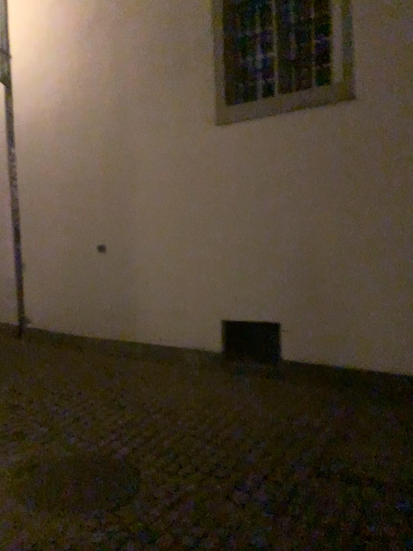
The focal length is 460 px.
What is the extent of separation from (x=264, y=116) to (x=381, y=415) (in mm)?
2695

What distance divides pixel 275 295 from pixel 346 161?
50.6 inches

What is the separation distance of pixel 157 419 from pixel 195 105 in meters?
2.94

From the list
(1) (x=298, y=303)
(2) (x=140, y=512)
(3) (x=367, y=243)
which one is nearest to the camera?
(2) (x=140, y=512)

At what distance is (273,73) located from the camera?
14.1ft

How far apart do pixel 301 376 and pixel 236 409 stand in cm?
72

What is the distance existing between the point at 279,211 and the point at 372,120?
3.40 feet

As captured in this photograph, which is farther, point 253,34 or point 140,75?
point 140,75

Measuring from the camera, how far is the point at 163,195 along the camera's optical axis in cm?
480

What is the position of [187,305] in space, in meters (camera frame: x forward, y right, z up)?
(4.69, -0.19, -0.37)

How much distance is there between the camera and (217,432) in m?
3.40

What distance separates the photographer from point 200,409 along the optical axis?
3805 mm

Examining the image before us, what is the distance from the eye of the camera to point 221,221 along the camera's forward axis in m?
4.44

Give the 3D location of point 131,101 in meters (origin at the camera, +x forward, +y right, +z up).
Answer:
(4.91, -0.79, 1.78)

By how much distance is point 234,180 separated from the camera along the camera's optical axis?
4.35 m

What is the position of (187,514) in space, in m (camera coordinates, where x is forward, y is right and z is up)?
(2.47, -0.10, -1.30)

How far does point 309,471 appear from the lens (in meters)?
2.82

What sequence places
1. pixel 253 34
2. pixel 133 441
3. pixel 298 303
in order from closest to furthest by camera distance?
1. pixel 133 441
2. pixel 298 303
3. pixel 253 34

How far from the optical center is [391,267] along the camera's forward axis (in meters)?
3.63

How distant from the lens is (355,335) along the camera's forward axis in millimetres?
3816

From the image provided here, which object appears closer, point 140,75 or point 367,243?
point 367,243

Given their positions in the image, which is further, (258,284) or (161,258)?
(161,258)

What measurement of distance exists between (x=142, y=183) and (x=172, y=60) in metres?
1.25
